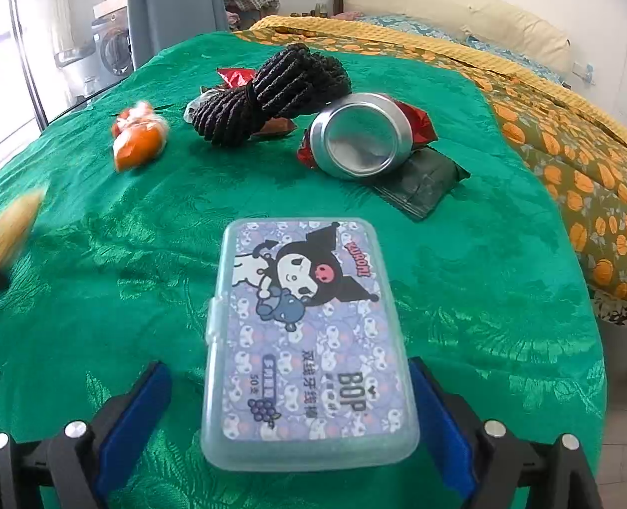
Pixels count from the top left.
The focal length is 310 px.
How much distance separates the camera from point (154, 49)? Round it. approx. 1.24 m
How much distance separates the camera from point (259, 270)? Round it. approx. 0.10 m
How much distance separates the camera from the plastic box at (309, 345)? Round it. approx. 0.08 m
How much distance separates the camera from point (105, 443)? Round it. approx. 0.05 m
